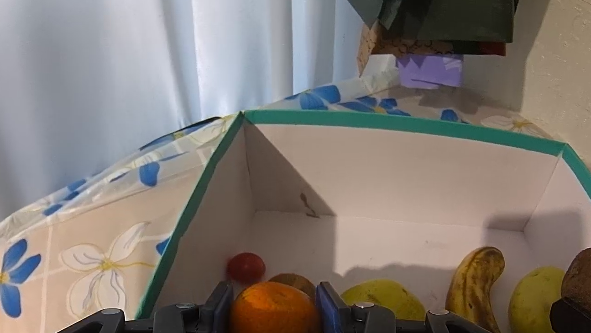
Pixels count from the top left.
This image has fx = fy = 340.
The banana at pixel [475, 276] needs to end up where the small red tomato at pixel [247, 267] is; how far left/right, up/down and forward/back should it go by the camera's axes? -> 16.8cm left, then 0.4cm up, then 4.3cm forward.
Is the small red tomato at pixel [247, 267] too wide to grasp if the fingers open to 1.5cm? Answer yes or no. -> Yes.
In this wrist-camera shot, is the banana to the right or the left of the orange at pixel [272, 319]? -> Right.
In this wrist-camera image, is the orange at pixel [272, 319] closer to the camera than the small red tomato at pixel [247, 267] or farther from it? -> Closer.
